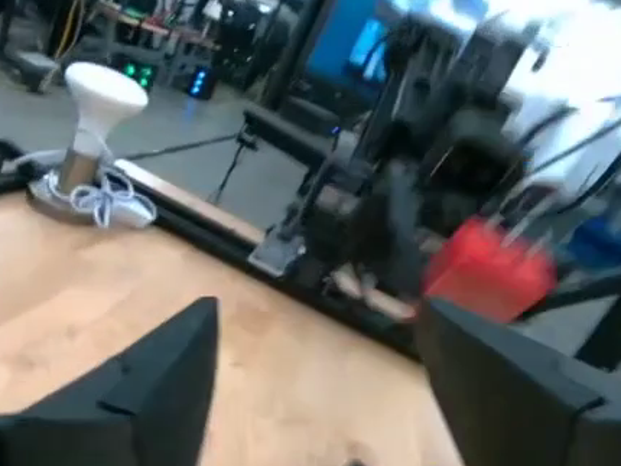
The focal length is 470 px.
Query: Would you say the red block is less than 11cm from the gripper's fingertips? (yes/no)
Result: no
